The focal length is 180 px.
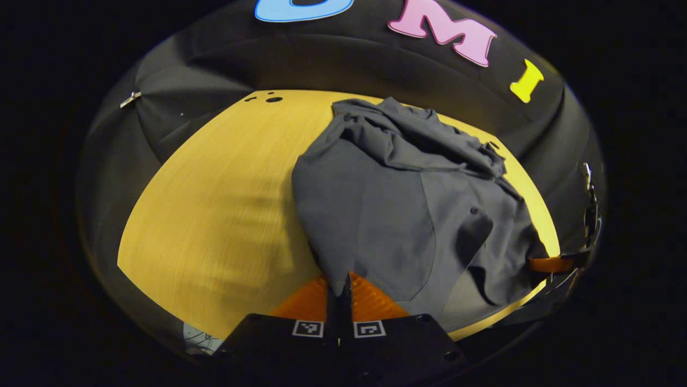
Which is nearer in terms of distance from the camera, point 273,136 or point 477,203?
point 477,203

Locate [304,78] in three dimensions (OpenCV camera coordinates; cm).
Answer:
(-13.0, -44.9, 47.3)

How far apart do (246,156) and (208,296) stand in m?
0.261

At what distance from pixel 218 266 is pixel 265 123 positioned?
0.355 meters

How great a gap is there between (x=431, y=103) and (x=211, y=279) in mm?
787

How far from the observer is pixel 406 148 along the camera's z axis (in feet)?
1.023

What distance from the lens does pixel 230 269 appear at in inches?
6.06

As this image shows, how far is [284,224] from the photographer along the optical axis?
0.665ft

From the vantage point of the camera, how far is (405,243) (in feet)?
0.654

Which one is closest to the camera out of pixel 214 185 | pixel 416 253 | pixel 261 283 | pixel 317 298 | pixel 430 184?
pixel 317 298

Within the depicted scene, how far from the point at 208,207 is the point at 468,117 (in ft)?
2.832

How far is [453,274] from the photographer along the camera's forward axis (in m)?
0.167

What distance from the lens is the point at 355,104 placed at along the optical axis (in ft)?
1.302

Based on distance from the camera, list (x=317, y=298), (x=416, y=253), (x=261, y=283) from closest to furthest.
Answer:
(x=317, y=298)
(x=261, y=283)
(x=416, y=253)

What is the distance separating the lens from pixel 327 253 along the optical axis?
0.159 metres

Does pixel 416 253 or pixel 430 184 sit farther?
pixel 430 184

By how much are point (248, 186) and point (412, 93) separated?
0.605 meters

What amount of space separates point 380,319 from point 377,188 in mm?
205

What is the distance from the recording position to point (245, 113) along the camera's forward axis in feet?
1.304

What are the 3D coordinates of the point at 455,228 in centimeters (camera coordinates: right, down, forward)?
(16.2, 5.7, 21.5)

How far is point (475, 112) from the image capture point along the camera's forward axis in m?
0.484

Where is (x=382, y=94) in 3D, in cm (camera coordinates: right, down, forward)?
(14.0, -39.9, 52.4)

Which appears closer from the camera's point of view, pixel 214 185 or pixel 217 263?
pixel 217 263
